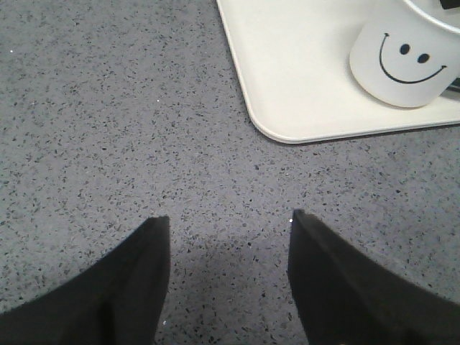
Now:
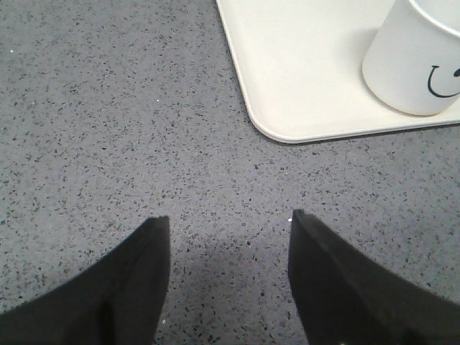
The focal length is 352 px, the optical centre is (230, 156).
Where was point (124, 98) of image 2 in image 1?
[124, 98]
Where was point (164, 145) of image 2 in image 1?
[164, 145]
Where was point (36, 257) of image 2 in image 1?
[36, 258]
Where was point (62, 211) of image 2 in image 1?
[62, 212]
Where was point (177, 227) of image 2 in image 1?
[177, 228]
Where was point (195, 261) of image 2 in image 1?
[195, 262]
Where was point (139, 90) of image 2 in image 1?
[139, 90]
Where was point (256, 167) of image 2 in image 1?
[257, 167]
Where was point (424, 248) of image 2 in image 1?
[425, 249]
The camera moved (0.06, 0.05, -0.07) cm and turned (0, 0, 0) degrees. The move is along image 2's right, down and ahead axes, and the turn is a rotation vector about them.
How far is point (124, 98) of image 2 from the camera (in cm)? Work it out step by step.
In image 1: (124, 98)
Lens distortion: small
Corrected for the turn = (124, 98) rotated by (0, 0, 0) degrees = (124, 98)
Shift in x = 124 - 124 = 0 px, too small to triangulate
Estimated depth ~ 29.0 cm
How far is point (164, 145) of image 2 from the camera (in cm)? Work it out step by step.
In image 1: (164, 145)
Lens distortion: small
Corrected for the turn = (164, 145) rotated by (0, 0, 0) degrees = (164, 145)
Shift in x = 164 - 164 = 0 px, too small to triangulate
Estimated depth ~ 27.1 cm
